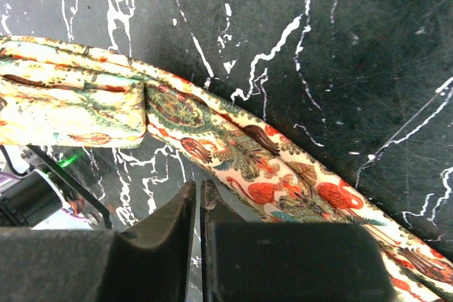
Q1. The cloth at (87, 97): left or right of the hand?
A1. left

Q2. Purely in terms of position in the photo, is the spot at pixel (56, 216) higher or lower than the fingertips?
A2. lower

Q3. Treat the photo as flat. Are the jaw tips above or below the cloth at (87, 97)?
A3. below

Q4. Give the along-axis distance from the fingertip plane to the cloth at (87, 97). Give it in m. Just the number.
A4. 0.007

